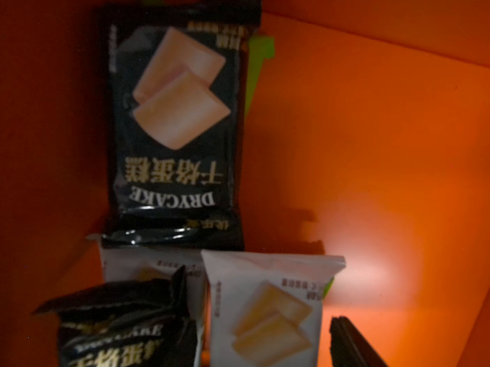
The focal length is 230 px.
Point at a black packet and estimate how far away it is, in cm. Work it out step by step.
Pixel: (171, 188)
Opposite edges: (113, 120), (243, 123)
Size in the image = sqrt((243 - 113)^2 + (123 - 120)^2) = 130 px
Actual size: about 4.0 cm
Distance from the camera = focal length * actual size / size in the image = 230 * 4.0 / 130 = 7.1 cm
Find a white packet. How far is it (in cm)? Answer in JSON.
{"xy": [266, 288], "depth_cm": 8.3}
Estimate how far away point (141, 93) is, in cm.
7.2
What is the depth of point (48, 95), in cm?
6.8
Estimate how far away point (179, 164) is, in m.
0.076
